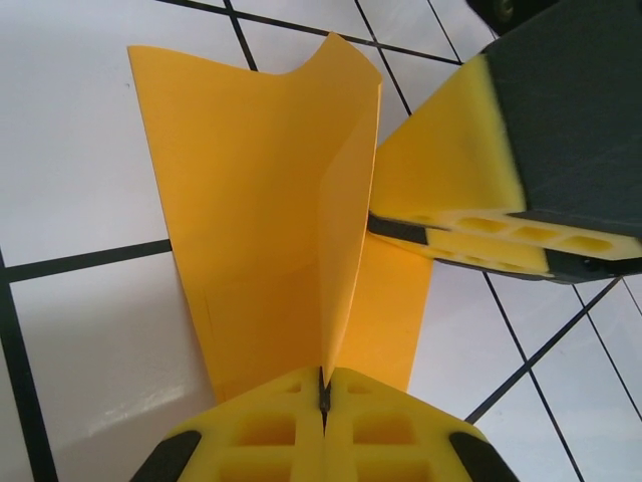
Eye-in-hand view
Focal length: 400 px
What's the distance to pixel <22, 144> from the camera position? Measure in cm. 10.6 centimetres
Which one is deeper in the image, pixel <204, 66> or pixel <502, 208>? pixel <204, 66>
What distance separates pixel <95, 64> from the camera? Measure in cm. 12.7 centimetres
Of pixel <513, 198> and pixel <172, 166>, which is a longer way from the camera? pixel <172, 166>
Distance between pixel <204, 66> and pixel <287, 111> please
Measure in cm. 3.7 centimetres
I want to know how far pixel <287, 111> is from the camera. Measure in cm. 16.9 centimetres
